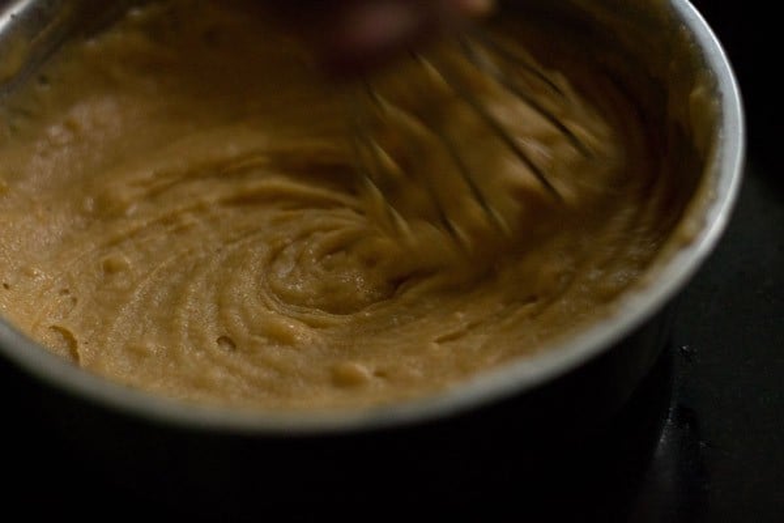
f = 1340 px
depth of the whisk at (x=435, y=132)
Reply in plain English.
About 37.3 cm from the camera.
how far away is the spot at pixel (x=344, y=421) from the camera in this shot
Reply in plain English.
Estimated at 27.6 cm.
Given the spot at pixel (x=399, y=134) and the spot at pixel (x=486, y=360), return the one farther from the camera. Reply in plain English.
the spot at pixel (x=399, y=134)
